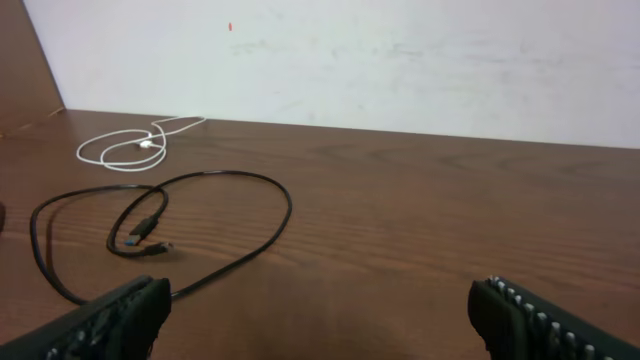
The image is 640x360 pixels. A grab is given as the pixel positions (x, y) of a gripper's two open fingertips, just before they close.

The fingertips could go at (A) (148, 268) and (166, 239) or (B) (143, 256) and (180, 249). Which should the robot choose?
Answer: A

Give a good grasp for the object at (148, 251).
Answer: [[149, 267], [169, 240]]

